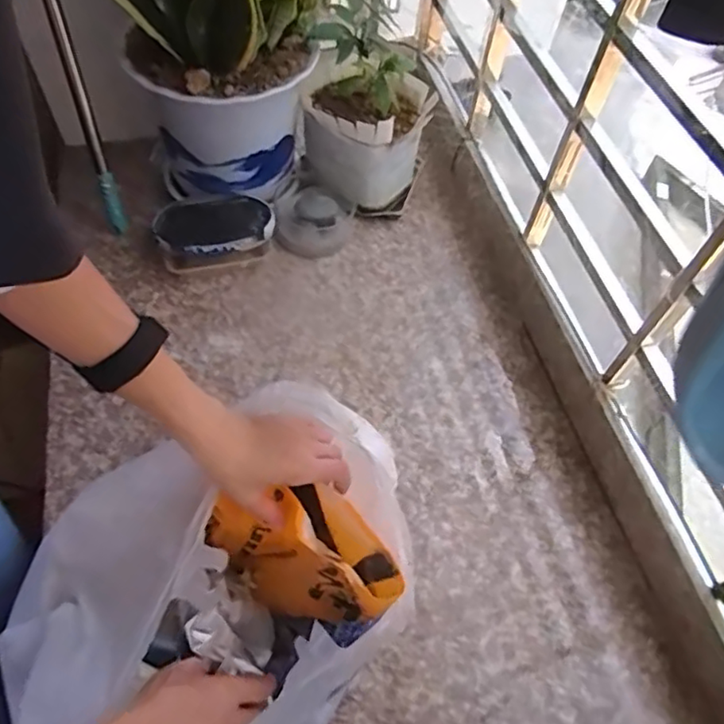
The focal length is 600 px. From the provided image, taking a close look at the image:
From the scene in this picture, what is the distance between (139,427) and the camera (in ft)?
2.592

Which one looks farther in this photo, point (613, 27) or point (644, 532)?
point (644, 532)

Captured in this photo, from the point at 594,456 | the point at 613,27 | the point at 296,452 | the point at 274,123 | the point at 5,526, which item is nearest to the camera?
the point at 296,452

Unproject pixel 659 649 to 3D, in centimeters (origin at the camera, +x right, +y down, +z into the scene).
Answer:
(33.3, 32.2, 69.6)

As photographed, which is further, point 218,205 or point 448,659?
point 218,205

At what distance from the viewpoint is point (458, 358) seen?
895 mm

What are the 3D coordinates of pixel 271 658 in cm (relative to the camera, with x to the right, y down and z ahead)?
(-9.7, 31.6, 65.3)

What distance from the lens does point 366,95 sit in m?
0.931

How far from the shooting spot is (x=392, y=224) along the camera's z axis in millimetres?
1015

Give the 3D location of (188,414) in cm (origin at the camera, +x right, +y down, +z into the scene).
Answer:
(-13.5, 4.0, 46.9)

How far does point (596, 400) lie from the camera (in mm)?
777

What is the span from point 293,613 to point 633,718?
0.376 meters

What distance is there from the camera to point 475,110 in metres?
1.010

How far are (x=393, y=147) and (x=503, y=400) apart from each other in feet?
1.352

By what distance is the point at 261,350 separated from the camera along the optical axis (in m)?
0.863

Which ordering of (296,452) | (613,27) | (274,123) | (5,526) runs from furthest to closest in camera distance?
1. (274,123)
2. (5,526)
3. (613,27)
4. (296,452)

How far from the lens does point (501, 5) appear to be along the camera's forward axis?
33.70 inches

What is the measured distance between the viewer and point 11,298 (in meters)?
0.394

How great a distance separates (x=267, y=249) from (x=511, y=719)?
27.56 inches

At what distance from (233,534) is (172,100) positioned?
58.1 centimetres

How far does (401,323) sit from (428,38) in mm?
580

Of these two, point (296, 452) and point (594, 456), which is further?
point (594, 456)

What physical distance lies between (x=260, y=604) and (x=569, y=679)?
1.140ft
